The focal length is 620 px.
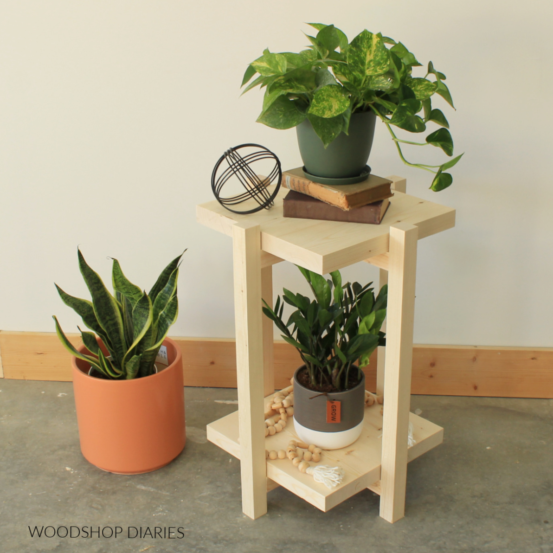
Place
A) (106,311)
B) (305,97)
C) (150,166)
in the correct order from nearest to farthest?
1. (305,97)
2. (106,311)
3. (150,166)

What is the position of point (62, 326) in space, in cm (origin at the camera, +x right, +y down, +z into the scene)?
(-68, 16, 197)

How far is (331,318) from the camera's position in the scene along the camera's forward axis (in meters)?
1.32

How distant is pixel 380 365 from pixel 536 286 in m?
0.53

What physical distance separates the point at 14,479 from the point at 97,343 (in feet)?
1.28

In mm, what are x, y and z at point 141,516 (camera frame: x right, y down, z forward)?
(-308, 548, 1405)

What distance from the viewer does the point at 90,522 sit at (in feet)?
4.56

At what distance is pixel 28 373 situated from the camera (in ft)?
6.45

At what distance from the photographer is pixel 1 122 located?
1.73 metres

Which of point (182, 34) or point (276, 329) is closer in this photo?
point (182, 34)

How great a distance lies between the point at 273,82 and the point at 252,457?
77 centimetres

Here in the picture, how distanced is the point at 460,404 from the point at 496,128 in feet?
2.60

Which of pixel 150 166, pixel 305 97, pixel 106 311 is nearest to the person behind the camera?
pixel 305 97

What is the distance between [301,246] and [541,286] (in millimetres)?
960

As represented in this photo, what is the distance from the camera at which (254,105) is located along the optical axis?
1.64 meters

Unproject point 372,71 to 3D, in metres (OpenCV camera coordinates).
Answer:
(0.17, -0.36, 1.07)

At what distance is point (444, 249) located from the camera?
173 centimetres

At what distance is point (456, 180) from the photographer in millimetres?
1653

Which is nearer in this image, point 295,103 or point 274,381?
point 295,103

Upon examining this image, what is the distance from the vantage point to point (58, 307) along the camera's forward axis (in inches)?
76.0

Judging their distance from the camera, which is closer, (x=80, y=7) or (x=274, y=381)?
(x=80, y=7)

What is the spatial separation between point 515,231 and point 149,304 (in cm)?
101

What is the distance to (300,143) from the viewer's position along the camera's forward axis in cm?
122
